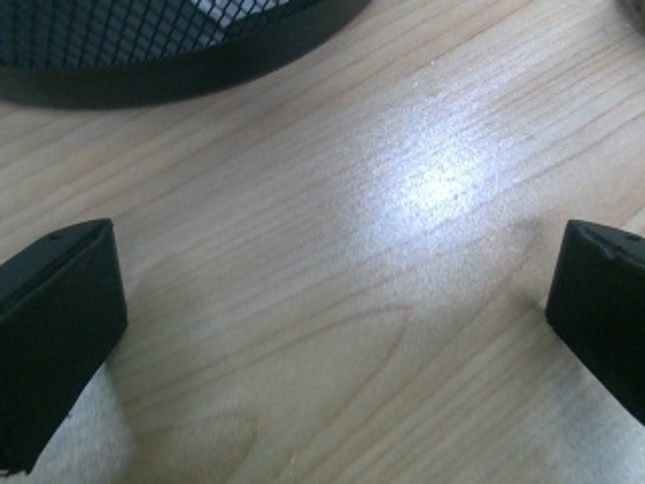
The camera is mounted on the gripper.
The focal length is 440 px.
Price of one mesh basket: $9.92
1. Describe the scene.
Two dark gripper fingers are open at the left and right edges, above a light wood-grain surface. A black mesh object sits at the top left, and a bright patch of light reflects off the surface between the fingers.
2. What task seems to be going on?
No clear task is visible, as the open gripper is just over a bare patch of wooden surface.
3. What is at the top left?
It is part of a black mesh object with a solid dark rim, possibly a basket or holder.
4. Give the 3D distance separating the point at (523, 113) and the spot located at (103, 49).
That's roughly 12 cm.
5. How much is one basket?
One mesh basket costs $9.92.
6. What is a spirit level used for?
A spirit level is used to check whether a surface is perfectly horizontal or vertical.
